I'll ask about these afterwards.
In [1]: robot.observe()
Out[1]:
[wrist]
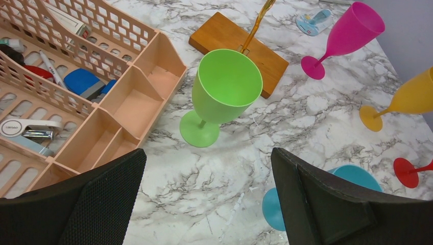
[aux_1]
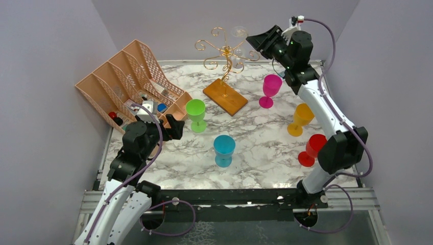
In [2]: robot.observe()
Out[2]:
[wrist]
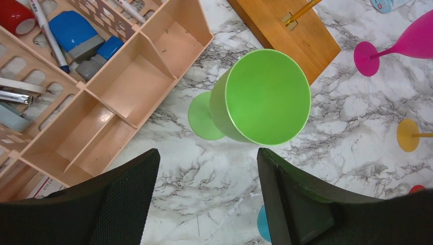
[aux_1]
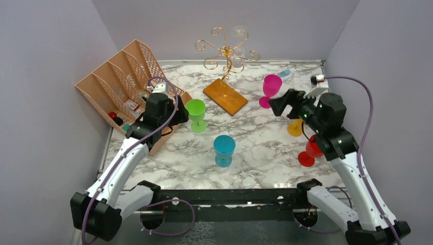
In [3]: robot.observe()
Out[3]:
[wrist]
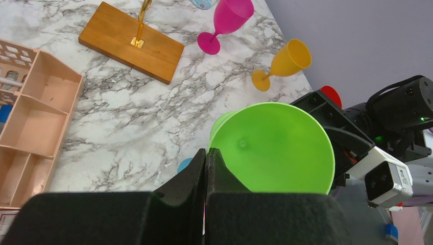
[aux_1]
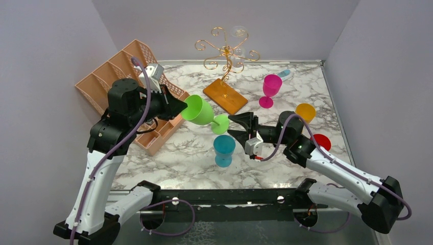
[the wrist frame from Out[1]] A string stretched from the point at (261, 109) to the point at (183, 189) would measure 235 mm.
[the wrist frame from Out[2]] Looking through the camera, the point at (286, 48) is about 371 mm away.
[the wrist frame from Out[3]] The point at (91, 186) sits 419 mm from the camera.
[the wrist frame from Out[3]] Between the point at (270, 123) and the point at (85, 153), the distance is 402 mm.
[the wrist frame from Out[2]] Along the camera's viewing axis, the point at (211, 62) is 347 mm out.
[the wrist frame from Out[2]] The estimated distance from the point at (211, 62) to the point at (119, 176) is 284 mm.
